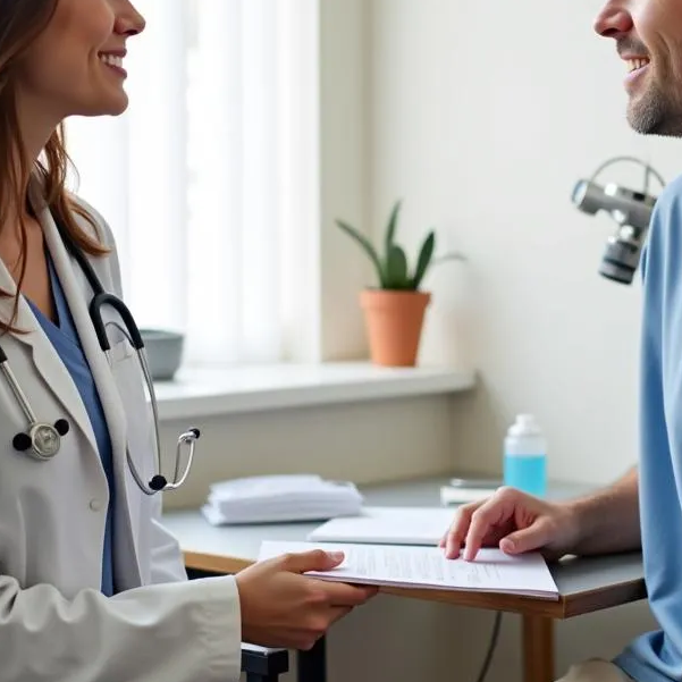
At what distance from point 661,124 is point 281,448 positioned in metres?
1.18

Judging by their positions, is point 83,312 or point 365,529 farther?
point 365,529

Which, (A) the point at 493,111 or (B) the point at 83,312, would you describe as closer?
(B) the point at 83,312

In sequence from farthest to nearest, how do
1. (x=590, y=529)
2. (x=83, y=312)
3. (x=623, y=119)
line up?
(x=623, y=119), (x=590, y=529), (x=83, y=312)

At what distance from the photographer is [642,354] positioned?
195 cm

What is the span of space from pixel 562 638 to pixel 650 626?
0.23m

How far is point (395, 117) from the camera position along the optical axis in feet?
10.3

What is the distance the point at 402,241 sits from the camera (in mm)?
3150

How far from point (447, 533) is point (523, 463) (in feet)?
2.06

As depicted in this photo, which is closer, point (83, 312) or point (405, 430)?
point (83, 312)

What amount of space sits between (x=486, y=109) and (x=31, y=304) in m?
1.48

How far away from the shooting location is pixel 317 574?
1.81m

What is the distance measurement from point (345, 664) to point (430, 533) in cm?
94

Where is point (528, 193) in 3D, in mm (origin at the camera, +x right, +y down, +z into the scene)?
(334, -263, 2931)

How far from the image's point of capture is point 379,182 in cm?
318

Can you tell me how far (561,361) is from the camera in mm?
2911

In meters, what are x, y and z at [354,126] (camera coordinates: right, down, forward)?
(0.03, -0.41, 3.16)

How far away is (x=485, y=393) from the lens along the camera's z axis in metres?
3.05

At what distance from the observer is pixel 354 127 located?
3161 mm

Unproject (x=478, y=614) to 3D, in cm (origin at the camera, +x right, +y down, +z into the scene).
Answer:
(25, 50, 304)

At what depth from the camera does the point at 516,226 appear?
2.96 m

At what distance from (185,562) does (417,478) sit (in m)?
0.80

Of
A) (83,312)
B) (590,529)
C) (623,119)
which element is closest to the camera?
(83,312)
